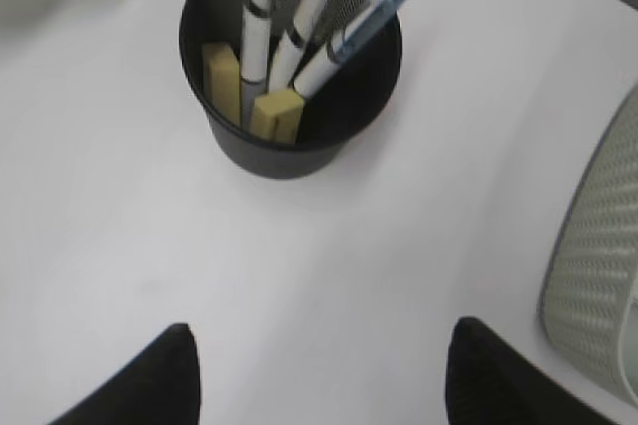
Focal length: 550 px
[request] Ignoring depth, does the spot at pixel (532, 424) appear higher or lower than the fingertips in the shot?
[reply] Lower
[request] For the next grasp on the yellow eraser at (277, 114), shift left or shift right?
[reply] Left
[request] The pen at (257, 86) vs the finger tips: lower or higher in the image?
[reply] Higher
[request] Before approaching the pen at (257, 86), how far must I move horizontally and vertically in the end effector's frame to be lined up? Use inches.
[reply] Left: 1.1 in, then up: 1.5 in
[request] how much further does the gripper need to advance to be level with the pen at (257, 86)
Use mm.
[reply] Approx. 154 mm
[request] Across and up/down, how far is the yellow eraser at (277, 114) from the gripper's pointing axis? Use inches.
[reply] Left: 0.8 in, then up: 1.0 in
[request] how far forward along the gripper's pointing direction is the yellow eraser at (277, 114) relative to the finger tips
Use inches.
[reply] Approx. 5.9 in
